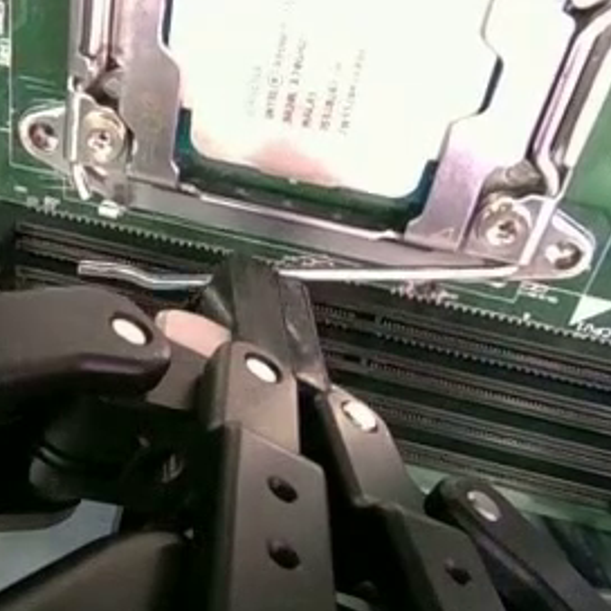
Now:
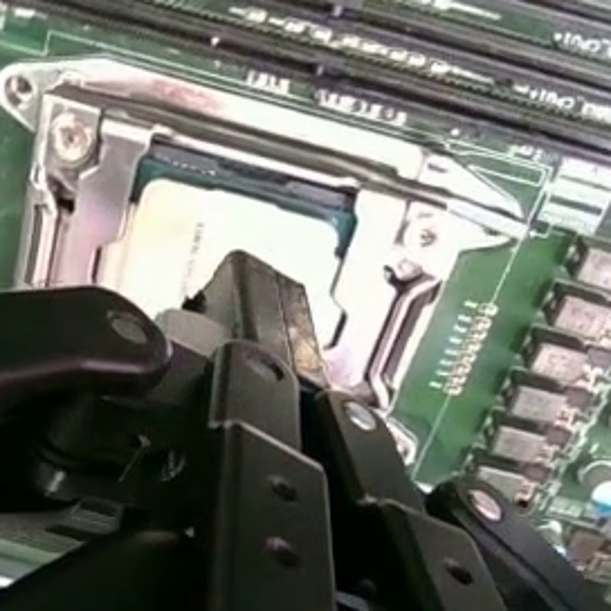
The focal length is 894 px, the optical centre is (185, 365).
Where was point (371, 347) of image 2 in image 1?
[537, 108]
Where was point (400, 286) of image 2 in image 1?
[580, 16]
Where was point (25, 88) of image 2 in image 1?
out of view
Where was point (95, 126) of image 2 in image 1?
out of view
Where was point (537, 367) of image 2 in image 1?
out of view
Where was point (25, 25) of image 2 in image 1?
out of view
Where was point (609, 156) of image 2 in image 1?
out of view
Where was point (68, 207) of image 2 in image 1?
out of view
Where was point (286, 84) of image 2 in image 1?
out of view
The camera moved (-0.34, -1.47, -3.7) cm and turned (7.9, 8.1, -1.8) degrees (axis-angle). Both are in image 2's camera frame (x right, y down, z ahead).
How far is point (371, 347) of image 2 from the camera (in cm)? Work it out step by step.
Match in image 1: (537, 108)
Lens distortion: small
Without the rotation = (537, 108) rotated by (-7.9, -8.1, 1.8) degrees = (396, 254)
Parallax in y = 254 − 347 = -93 px
Pixels from centre = 254 − 365 = -111 px
Depth = (focal length × move down − pixels from centre × move ahead) / parallax = (894 × (-1.47) − (-111) × (-3.7)) / (-93) = (-1314.18 − 410.7) / (-93) = -1724.88 / (-93) = 18.5 cm
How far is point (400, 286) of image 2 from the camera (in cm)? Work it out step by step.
Match in image 1: (580, 16)
Lens distortion: small
Without the rotation = (580, 16) rotated by (-7.9, -8.1, 1.8) degrees = (432, 174)
Parallax in y = 174 − 286 = -112 px
Pixels from centre = 174 − 365 = -191 px
Depth = (focal length × move down − pixels from centre × move ahead) / parallax = (894 × (-1.47) − (-191) × (-3.7)) / (-112) = (-1314.18 − 706.7) / (-112) = -2020.88 / (-112) = 18.0 cm
